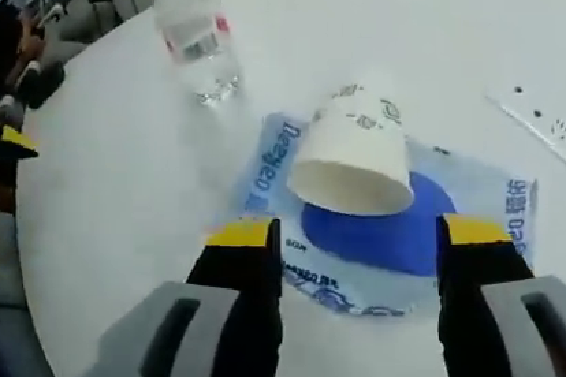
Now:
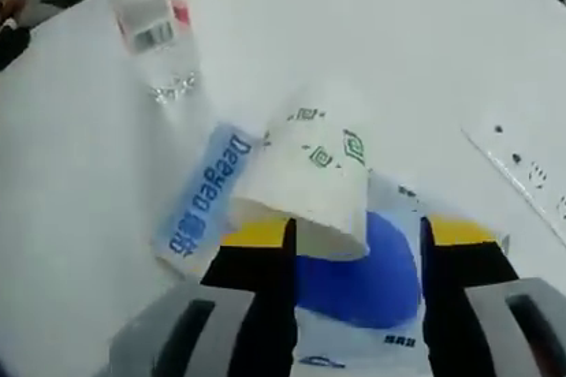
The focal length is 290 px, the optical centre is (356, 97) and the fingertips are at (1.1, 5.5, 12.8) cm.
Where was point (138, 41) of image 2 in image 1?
[187, 54]
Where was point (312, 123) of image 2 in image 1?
[353, 98]
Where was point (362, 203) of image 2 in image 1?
[404, 163]
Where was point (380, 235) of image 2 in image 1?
[421, 191]
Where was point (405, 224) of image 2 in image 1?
[442, 180]
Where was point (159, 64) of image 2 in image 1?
[205, 72]
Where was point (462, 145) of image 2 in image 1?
[487, 106]
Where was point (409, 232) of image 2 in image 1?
[447, 186]
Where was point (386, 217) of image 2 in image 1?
[425, 175]
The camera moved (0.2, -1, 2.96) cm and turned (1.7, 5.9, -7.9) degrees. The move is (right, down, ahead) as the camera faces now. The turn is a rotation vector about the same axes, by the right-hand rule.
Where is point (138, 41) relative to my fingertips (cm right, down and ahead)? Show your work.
Match in image 1: (187, 54)
Lens distortion: too large to triangulate
Depth: about 15.1 cm
Right of the camera: about -14.6 cm
Down from the camera: about -3.8 cm
Offset = (right, down, depth) - fingertips = (-14.6, -3.8, 15.1) - (1.1, 5.5, 12.8) = (-15.7, -9.3, 2.3) cm
Between the fingers? no
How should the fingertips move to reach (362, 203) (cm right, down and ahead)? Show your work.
Match in image 1: (404, 163)
Lens distortion: too large to triangulate
Depth: about 12.8 cm
Right of the camera: about 0.3 cm
Down from the camera: about 4.9 cm
Offset = (right, down, depth) - fingertips = (0.3, 4.9, 12.8) - (1.1, 5.5, 12.8) = (-0.8, -0.6, 0.0) cm
Between the fingers? yes
